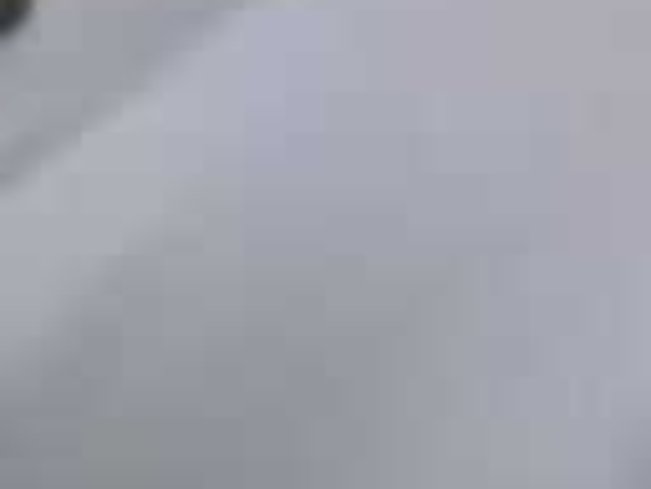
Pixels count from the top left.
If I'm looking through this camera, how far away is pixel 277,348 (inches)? 7.0in.
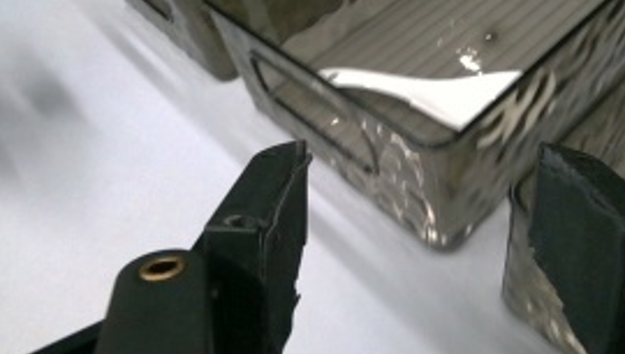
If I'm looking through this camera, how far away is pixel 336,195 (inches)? 9.8in.
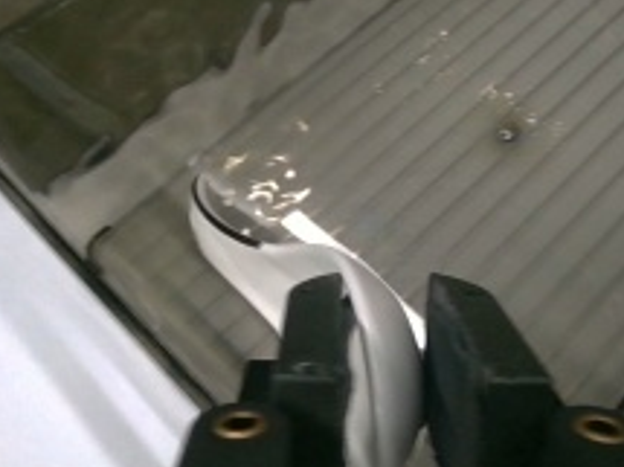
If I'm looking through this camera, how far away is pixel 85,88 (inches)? 8.1in.
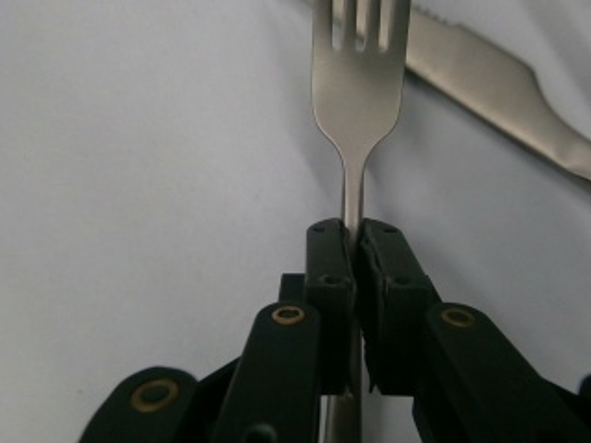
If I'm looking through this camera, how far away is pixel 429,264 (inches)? 4.6in.
